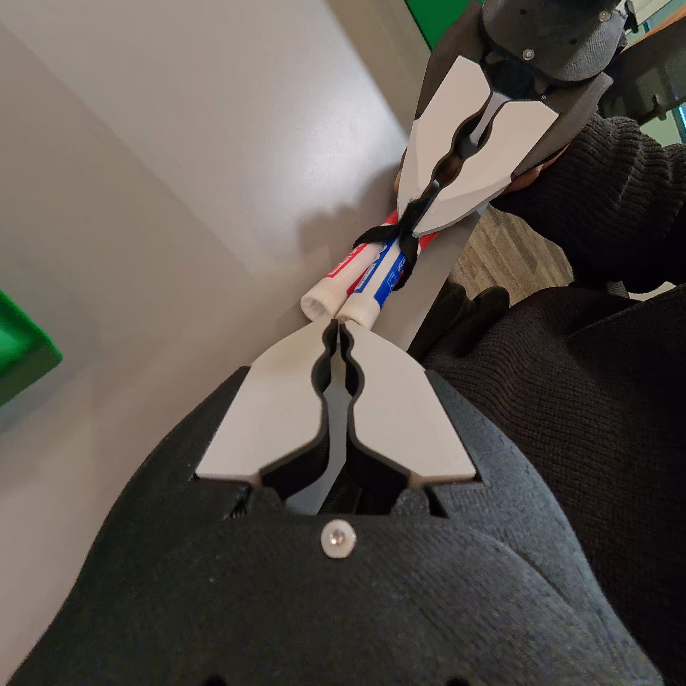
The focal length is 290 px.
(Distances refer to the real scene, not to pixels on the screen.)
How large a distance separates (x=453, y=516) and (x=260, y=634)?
0.125 ft

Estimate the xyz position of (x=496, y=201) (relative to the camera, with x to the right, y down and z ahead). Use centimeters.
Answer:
(15.7, -14.5, 29.5)

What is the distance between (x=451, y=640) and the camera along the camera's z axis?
0.040 metres

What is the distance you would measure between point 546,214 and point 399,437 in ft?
1.073

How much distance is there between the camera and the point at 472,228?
0.961 feet

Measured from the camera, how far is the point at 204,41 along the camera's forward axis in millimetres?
159

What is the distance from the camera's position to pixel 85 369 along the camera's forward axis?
0.348 ft

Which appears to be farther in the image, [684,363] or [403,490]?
[684,363]

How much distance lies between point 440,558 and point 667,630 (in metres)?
0.195

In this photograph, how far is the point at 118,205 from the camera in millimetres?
122

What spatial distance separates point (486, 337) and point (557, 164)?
0.546 ft

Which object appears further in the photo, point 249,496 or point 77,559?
point 77,559

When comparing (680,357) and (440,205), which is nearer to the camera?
(440,205)

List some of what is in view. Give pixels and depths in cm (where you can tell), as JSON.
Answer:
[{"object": "red marker", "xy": [334, 276], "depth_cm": 15.1}, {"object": "black band", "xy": [404, 237]}, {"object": "blue marker", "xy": [374, 293], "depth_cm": 14.5}]

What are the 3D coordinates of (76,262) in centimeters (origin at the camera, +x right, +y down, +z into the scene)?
(-10.2, -3.1, 11.1)

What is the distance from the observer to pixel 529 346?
0.253 metres

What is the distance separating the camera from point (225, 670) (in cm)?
3.7

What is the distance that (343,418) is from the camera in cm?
16.5
